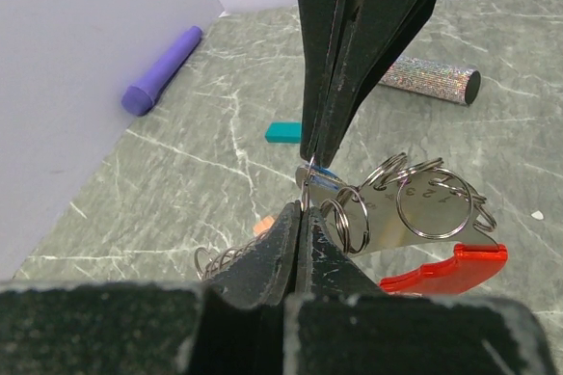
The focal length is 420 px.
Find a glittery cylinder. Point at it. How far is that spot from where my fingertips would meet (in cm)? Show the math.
Where the fingertips would meet: pixel (304, 214), depth ~ 14.9 cm
Glittery cylinder: pixel (435, 80), depth ~ 47.6 cm
Ahead = object depth - fingertip depth = 47.6 - 14.9 = 32.7 cm
Right of the fingertips ~ 13.6 cm
Down from the fingertips ~ -11.5 cm
Straight-line distance = sqrt(ahead**2 + right**2 + down**2) = sqrt(32.7**2 + 13.6**2 + (-11.5)**2) = 37.2 cm
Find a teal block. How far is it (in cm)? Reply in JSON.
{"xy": [284, 129], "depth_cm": 54.1}
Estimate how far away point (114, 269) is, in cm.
50.4
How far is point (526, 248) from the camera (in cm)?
34.7
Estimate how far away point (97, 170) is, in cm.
65.9
